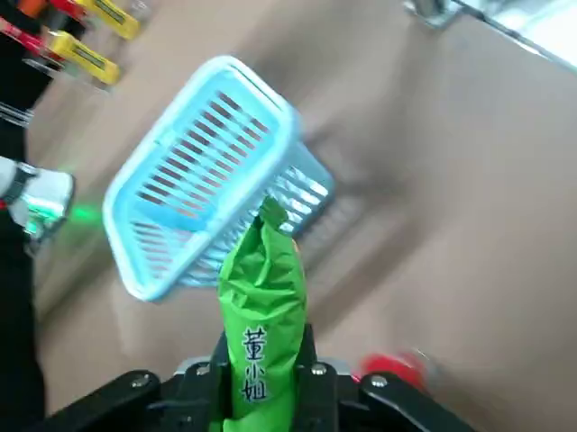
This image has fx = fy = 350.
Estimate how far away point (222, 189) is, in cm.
65.8
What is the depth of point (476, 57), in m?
0.472
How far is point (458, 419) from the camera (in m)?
0.087
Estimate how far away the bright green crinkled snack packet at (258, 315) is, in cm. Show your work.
Real span ≈ 2.9 cm
Endpoints: (223, 315), (305, 315)
Apparent span = 305 - 223 = 82 px
Distance = focal length * real span / apparent span = 350 * 2.9 / 82 = 12.4 cm
